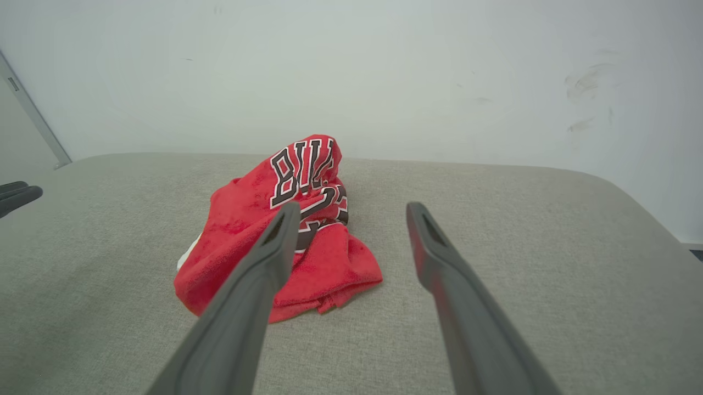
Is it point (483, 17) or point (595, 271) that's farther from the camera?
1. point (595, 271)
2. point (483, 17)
2
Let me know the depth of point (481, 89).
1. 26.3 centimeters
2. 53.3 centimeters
2
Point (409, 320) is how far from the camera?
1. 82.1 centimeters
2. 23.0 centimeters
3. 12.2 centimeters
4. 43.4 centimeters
2
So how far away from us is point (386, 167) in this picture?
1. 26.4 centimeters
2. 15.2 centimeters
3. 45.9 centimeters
3
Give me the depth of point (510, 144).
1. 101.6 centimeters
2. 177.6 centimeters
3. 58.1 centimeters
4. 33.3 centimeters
3
